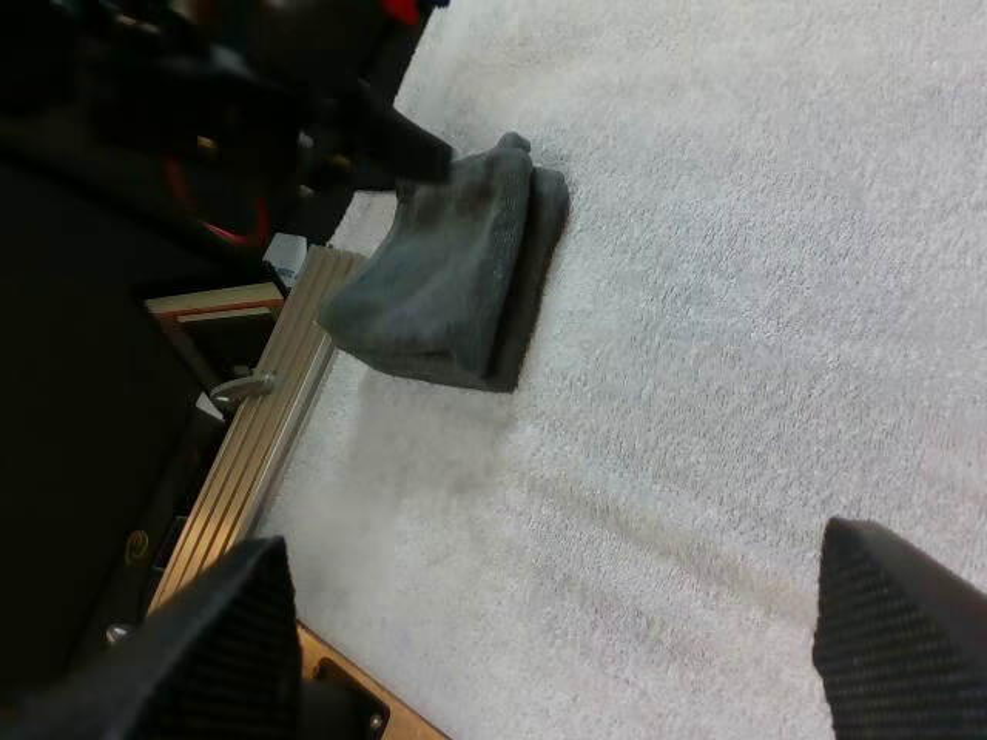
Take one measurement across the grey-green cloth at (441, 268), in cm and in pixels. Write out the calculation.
Real size ≈ 15.1 cm
Endpoints: (410, 376), (475, 155)
Size in the image = √((475 − 410)² + (376 − 155)²) = 230 px
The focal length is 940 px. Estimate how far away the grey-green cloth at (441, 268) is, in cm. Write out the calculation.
Depth = focal length × real size / size in the image = 940 × 15.1 / 230 = 61.7 cm
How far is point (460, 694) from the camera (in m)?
0.529
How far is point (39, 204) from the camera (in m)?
1.142
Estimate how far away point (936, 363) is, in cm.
41.7
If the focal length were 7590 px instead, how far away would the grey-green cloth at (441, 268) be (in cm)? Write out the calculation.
Depth = focal length × real size / size in the image = 7590 × 15.1 / 230 = 498.3 cm
